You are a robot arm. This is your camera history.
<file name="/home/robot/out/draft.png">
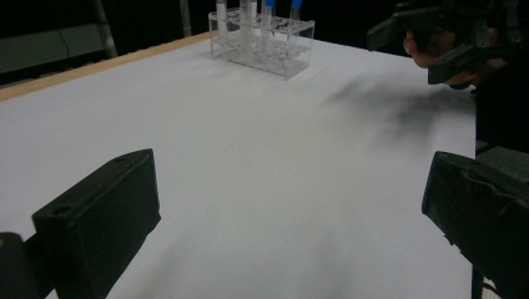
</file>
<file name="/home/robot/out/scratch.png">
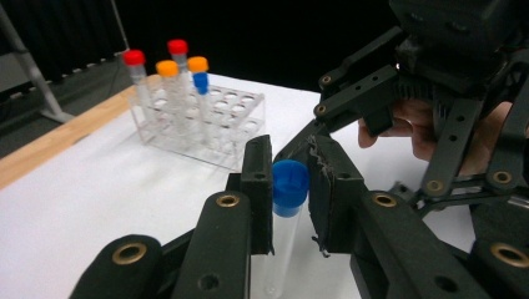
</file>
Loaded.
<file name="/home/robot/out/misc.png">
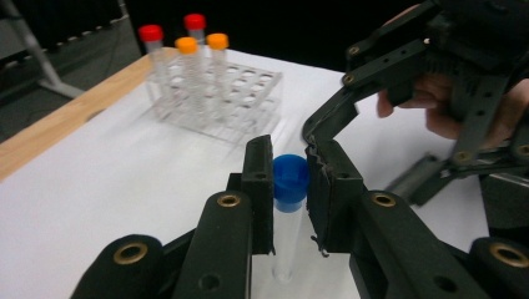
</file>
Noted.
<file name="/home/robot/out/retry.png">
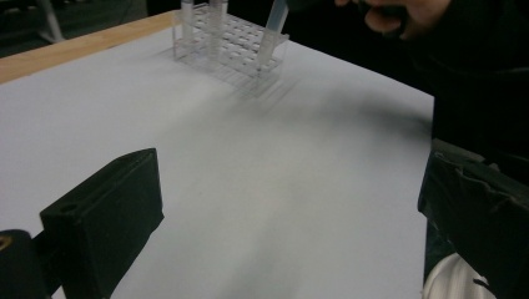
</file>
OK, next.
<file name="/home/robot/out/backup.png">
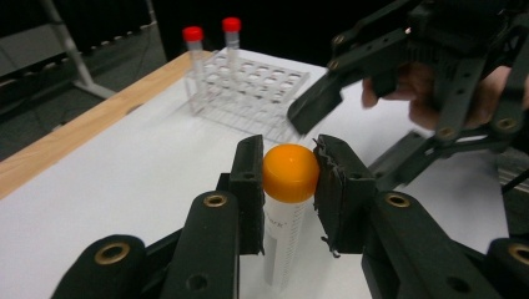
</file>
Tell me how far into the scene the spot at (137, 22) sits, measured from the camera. 225.3 centimeters
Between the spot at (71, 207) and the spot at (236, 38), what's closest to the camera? The spot at (71, 207)
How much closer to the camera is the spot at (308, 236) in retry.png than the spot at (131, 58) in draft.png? 27.7 centimeters
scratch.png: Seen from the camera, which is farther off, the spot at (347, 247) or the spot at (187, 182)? The spot at (187, 182)
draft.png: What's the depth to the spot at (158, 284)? 16.2 centimeters
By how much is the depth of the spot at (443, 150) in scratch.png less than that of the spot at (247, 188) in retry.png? 15.6 centimeters
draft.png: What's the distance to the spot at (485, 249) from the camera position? 6.7 centimeters
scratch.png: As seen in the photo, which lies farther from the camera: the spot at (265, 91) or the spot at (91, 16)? The spot at (91, 16)
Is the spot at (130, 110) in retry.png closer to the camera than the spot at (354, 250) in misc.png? Nope
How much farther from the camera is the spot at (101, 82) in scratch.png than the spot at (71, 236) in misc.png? 169.1 centimeters
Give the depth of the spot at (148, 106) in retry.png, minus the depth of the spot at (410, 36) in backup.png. 17.6 centimeters
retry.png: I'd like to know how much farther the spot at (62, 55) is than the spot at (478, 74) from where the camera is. 12.0 centimeters
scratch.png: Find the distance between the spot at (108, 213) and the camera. 28.9 centimeters
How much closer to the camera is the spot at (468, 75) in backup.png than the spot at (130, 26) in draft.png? 199.1 centimeters
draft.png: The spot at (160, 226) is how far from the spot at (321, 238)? 11.6 centimeters
